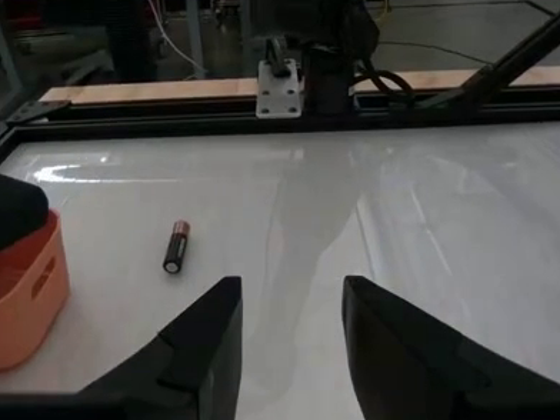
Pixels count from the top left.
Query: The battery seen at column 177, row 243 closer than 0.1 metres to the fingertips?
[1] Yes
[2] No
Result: 2
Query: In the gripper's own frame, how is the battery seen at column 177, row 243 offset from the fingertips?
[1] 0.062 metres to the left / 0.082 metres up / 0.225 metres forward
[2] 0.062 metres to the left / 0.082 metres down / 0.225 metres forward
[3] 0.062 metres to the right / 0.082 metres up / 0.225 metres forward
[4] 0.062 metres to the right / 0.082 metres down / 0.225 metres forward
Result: 2
